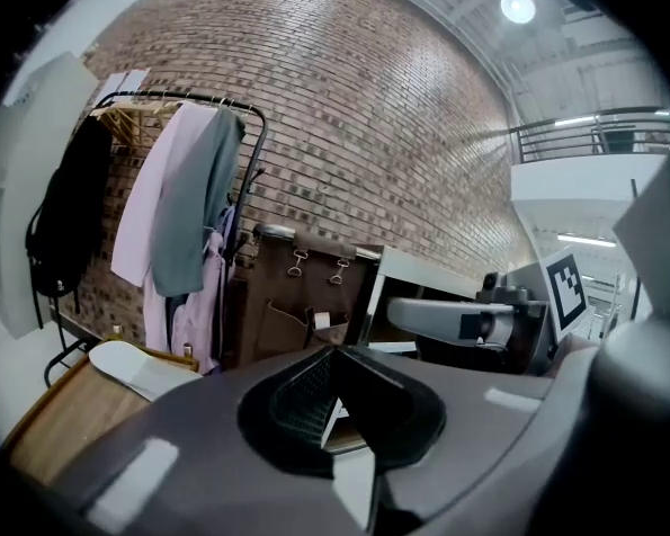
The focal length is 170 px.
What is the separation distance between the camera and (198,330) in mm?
420

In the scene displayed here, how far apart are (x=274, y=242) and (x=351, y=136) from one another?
35.91 inches

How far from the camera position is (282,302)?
407mm

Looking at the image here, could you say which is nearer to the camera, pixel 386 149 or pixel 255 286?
pixel 255 286

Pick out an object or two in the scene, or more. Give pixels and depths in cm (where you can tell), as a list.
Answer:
- brown bag (307,301): 42.4 cm
- slipper (140,367)

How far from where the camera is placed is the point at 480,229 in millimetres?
1467

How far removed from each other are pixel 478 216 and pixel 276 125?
6.351 feet

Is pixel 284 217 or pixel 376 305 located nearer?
pixel 376 305

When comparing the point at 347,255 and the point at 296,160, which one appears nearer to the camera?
the point at 347,255

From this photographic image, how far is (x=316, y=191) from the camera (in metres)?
0.867

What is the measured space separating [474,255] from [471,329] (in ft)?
6.325

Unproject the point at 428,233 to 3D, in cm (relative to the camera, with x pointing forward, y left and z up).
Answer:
(119.2, -71.1, 26.0)

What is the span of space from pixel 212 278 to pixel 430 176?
1.496m

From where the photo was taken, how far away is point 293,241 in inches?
14.28

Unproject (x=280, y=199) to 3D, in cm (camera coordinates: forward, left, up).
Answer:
(81.2, 27.6, 35.0)

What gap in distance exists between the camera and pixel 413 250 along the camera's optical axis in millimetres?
1162

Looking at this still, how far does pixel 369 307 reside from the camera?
1.494 feet

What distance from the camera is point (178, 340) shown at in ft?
1.378
